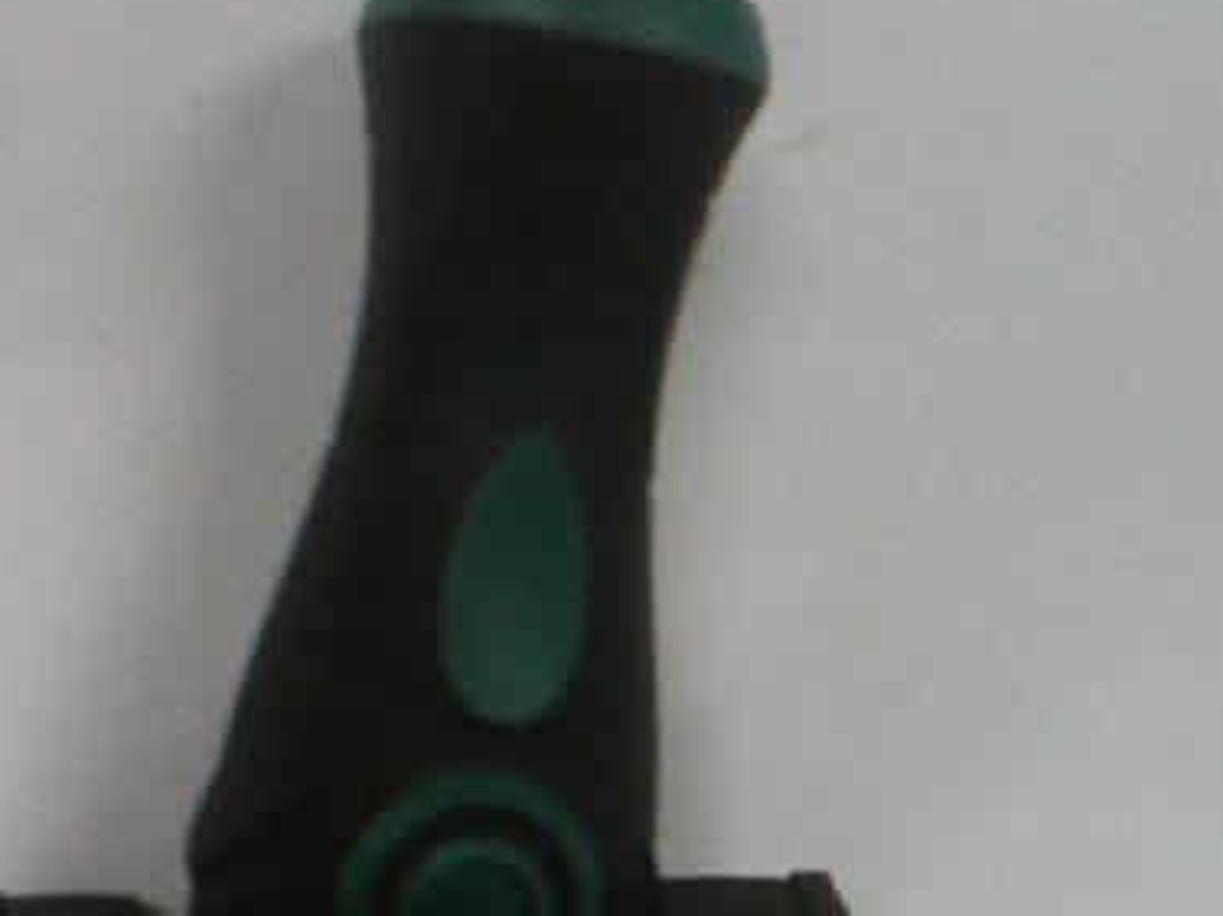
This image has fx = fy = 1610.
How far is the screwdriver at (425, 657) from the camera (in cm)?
10.1
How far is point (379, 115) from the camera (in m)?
0.097
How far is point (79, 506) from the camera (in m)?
0.116
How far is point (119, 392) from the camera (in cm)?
11.5
